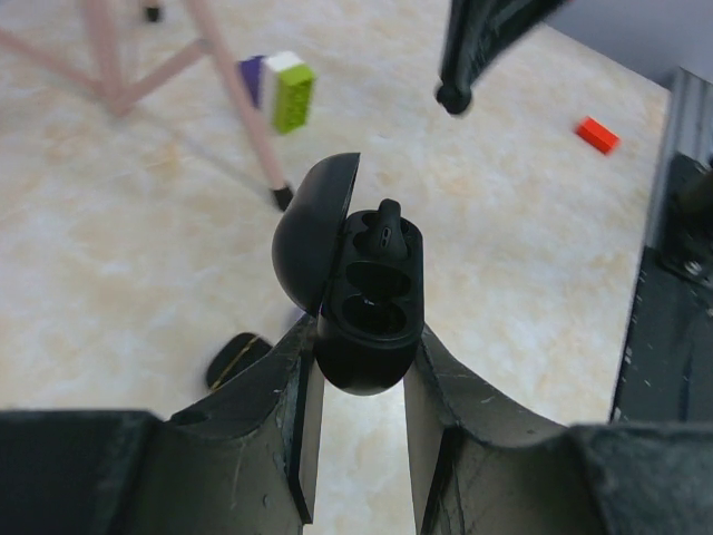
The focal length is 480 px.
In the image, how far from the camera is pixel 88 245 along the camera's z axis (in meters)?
0.382

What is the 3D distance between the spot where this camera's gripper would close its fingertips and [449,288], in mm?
301

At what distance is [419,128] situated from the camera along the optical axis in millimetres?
535

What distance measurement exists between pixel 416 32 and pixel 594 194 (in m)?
0.306

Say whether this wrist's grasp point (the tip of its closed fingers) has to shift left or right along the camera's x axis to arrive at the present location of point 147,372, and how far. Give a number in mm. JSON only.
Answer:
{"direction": "left", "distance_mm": 151}

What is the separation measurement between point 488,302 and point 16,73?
49.0 cm

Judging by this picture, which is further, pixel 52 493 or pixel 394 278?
pixel 394 278

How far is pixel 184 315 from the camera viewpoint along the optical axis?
371mm

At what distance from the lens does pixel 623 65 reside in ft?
2.488

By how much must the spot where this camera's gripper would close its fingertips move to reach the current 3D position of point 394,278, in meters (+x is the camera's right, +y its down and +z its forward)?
(0.008, -0.017, -0.030)

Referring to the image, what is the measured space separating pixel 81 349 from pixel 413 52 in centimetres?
49.6

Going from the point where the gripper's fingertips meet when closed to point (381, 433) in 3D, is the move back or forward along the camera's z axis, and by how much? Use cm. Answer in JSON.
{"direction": "forward", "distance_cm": 21.1}

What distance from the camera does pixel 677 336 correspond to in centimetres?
46.5

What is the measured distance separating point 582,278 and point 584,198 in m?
0.109

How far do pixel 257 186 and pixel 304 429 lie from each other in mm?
379

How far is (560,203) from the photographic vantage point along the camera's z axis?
1.725ft

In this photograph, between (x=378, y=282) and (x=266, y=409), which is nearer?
(x=266, y=409)

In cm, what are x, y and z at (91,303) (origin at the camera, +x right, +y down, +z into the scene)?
(-19.8, 2.7, 36.0)

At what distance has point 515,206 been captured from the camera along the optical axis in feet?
1.665

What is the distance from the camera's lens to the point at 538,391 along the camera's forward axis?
0.406 meters

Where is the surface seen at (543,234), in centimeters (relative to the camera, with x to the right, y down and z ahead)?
(19.4, -3.4, 49.6)

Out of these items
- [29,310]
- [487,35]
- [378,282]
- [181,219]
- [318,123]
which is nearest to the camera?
[378,282]

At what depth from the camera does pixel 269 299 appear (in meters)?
0.394

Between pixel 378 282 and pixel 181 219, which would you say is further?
pixel 181 219

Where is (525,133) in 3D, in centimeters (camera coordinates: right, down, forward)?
(20.2, -16.0, 57.1)

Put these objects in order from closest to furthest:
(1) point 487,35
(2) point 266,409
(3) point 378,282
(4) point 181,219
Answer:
(2) point 266,409 < (3) point 378,282 < (1) point 487,35 < (4) point 181,219

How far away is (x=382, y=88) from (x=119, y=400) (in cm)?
41.9
